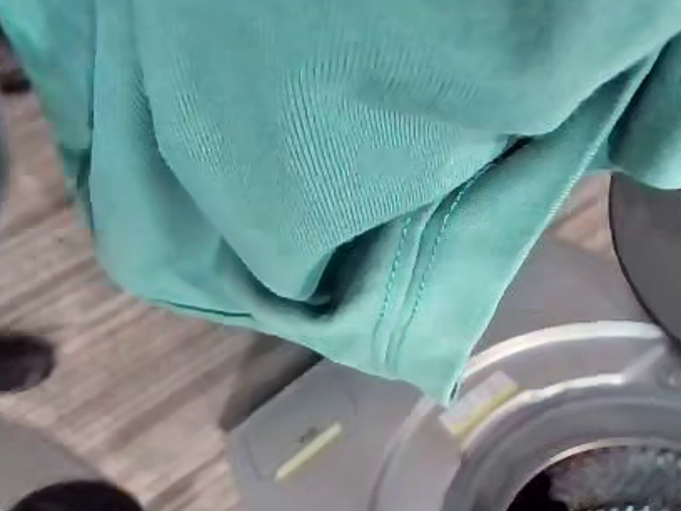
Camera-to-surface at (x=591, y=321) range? Maybe 53.0 centimetres.
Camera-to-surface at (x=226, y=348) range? Maybe 70.9 centimetres.
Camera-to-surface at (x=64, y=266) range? Maybe 65.6 centimetres.
